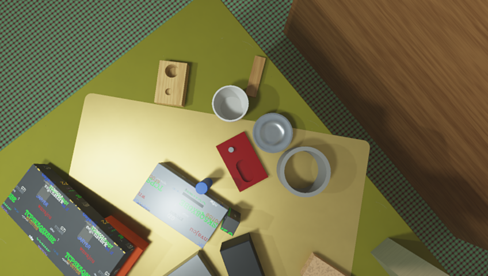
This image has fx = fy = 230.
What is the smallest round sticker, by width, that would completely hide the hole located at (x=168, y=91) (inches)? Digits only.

0.6

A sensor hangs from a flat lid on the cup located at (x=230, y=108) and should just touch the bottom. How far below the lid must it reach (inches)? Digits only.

1.8

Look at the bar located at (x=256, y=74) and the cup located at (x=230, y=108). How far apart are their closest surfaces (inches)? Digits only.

0.5

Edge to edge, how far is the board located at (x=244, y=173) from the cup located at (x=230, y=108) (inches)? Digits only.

1.0

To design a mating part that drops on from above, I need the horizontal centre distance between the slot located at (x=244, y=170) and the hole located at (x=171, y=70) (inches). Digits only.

9.6

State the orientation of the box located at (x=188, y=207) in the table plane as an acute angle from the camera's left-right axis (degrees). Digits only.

34

